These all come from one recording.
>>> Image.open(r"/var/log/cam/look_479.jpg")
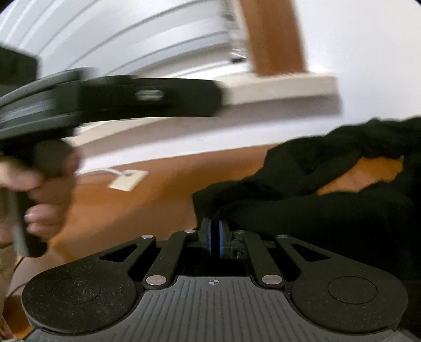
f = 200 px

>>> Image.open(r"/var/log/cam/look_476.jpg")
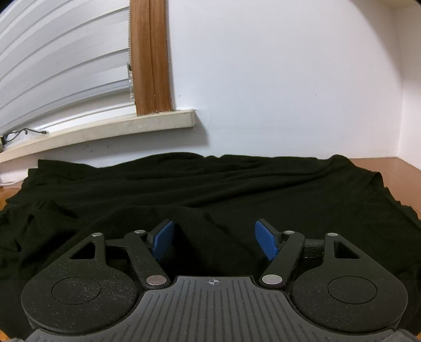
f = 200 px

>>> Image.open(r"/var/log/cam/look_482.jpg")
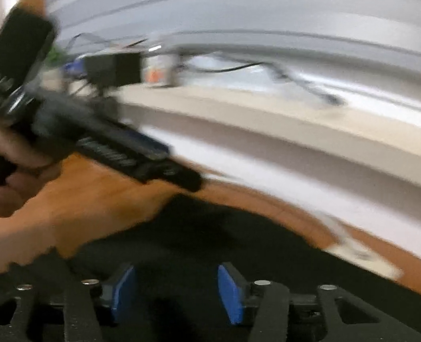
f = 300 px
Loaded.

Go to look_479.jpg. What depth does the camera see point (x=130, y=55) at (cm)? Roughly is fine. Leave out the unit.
33
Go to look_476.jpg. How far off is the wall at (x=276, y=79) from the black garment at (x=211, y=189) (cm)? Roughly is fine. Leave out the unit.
24
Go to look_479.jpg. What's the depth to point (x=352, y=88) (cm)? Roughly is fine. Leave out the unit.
27
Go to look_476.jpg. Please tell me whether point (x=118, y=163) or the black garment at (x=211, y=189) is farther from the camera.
point (x=118, y=163)
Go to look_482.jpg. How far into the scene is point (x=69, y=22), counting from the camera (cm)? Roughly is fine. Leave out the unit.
84
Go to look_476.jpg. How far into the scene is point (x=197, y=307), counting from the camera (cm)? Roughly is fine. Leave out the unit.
5
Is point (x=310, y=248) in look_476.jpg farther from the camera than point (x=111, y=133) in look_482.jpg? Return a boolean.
False
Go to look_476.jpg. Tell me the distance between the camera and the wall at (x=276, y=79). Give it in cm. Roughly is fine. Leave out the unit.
33
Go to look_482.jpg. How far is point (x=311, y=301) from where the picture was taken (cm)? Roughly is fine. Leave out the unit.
8
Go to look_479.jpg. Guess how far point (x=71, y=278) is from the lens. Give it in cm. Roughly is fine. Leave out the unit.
5
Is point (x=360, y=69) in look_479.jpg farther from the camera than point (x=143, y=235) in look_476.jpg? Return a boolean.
True
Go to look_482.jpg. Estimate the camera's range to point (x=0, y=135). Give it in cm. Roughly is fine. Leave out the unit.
17
